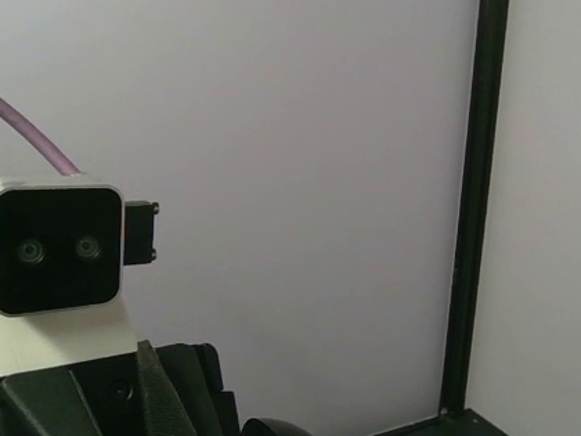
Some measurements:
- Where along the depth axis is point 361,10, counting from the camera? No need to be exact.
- 756 millimetres
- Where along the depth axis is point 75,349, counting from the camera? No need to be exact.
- 182 millimetres
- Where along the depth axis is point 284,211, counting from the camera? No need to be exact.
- 772 millimetres
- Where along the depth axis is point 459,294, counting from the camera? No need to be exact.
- 928 millimetres
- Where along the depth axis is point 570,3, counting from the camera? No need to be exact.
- 730 millimetres
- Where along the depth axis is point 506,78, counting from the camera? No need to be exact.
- 832 millimetres
